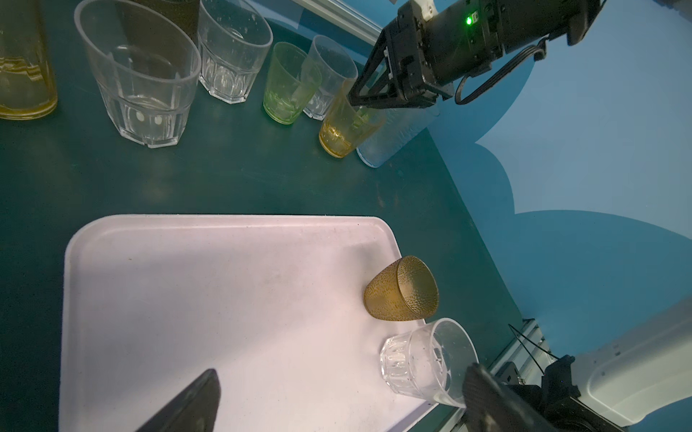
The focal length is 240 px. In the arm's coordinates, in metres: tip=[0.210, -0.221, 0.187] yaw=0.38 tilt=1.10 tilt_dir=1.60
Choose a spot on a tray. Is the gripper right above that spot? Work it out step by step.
Tray: pixel (236, 294)
Going straight down, the gripper lands at: (232, 385)
Gap right in the picture ≈ -0.012 m
Gap up in the picture ≈ 0.075 m
Picture right, in the arm's axes = (cos(yaw), sin(yaw)) = (cos(0.38), sin(0.38)) = (0.929, 0.371)
Picture up, in the arm's axes = (-sin(yaw), cos(yaw)) = (-0.371, 0.929)
Move = gap right * picture right + gap up * picture up = -0.012 * (0.929, 0.371) + 0.075 * (-0.371, 0.929) = (-0.039, 0.065) m
Goal = tip + move = (0.210, -0.221) + (-0.039, 0.065) = (0.171, -0.156) m
Distance to move = sqrt((-0.039)^2 + 0.065^2) = 0.076 m
Lined up (within 0.02 m)? 0.076 >= 0.02, so no
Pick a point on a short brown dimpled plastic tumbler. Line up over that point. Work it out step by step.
Short brown dimpled plastic tumbler: pixel (402, 296)
Going straight down, the gripper lands at: (232, 385)
Gap right in the picture ≈ 0.150 m
Gap up in the picture ≈ 0.080 m
Picture right, in the arm's axes = (cos(yaw), sin(yaw)) = (cos(0.38), sin(0.38)) = (0.929, 0.371)
Picture up, in the arm's axes = (-sin(yaw), cos(yaw)) = (-0.371, 0.929)
Move = gap right * picture right + gap up * picture up = 0.150 * (0.929, 0.371) + 0.080 * (-0.371, 0.929) = (0.110, 0.130) m
Goal = tip + move = (0.210, -0.221) + (0.110, 0.130) = (0.320, -0.091) m
Distance to move = sqrt(0.110^2 + 0.130^2) = 0.170 m
Already lined up (within 0.02 m)? 0.170 >= 0.02, so no
